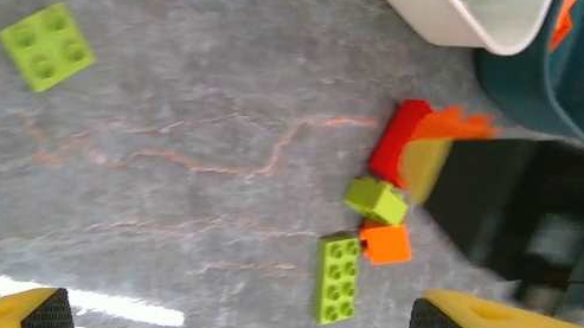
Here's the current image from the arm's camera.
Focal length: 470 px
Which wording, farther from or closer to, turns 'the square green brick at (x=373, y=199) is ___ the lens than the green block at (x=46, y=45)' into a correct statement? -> farther from
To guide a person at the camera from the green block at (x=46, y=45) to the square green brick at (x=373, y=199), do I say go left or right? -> right
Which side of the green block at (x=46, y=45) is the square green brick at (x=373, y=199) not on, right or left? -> left
